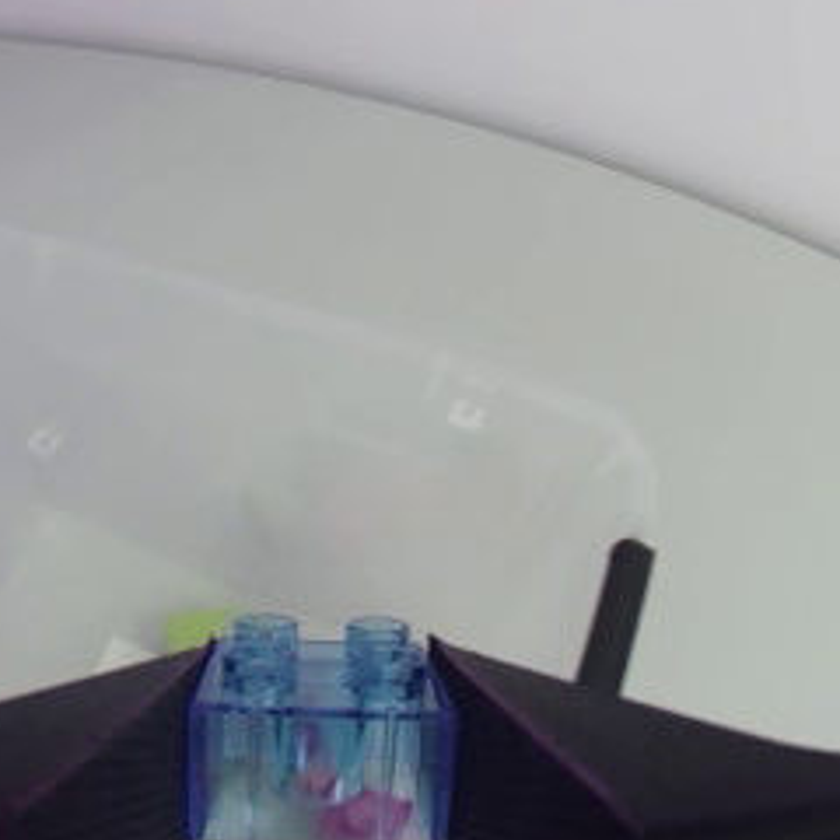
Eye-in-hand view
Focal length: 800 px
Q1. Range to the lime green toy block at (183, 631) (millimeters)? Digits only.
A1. 338

